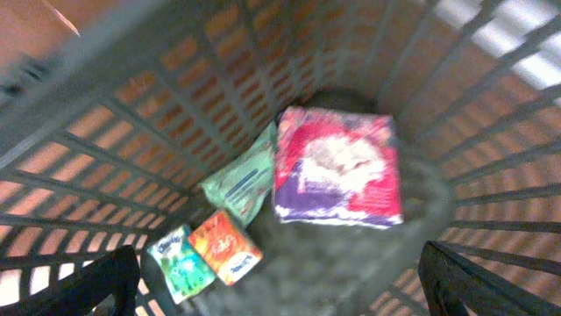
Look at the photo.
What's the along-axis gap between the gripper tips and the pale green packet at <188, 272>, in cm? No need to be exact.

For the fingertips to be even with the pale green packet at <188, 272>, the arm must advance 16 cm.

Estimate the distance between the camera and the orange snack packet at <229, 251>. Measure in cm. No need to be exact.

The orange snack packet at <229, 251> sits 32 cm from the camera.

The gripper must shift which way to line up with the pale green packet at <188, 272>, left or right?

Compared with the jaws, the pale green packet at <188, 272> is off to the left.

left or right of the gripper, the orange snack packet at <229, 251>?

The lateral correction needed for the orange snack packet at <229, 251> is to the left.

